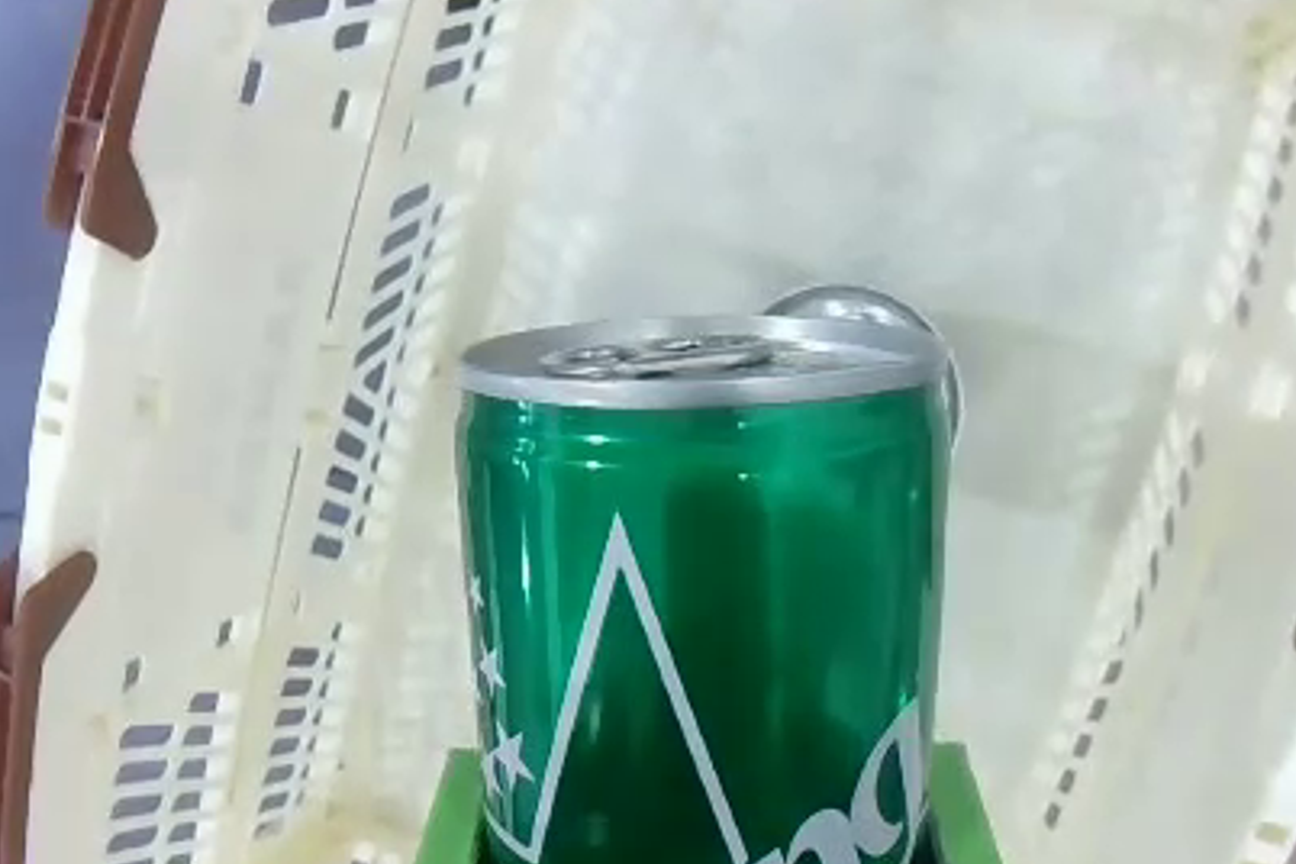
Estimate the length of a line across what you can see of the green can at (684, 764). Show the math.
Real span ≈ 4.5 cm
Edges: (480, 752), (924, 780)
Span in pixels = √((924 − 480)² + (780 − 752)²) = 445 px
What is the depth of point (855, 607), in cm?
10.3
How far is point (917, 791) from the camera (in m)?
0.12
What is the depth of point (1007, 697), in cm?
36.3
